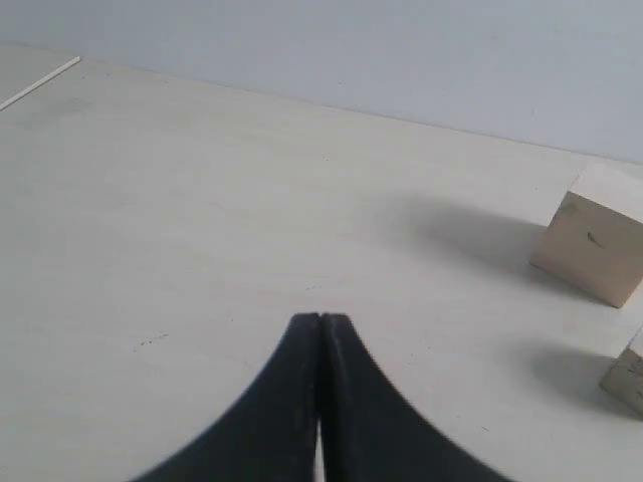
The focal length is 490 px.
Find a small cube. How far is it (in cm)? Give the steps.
Location: (590, 246)
Endpoints: (577, 286), (633, 178)
Size in the image = sqrt((633 - 577)**2 + (286 - 178)**2) = 122 px
True size ~ 10.6 cm
Distance = focal length * true size / size in the image = 490 * 10.6 / 122 = 42.6 cm
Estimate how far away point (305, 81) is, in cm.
65.0
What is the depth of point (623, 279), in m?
0.405
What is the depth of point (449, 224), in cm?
47.9
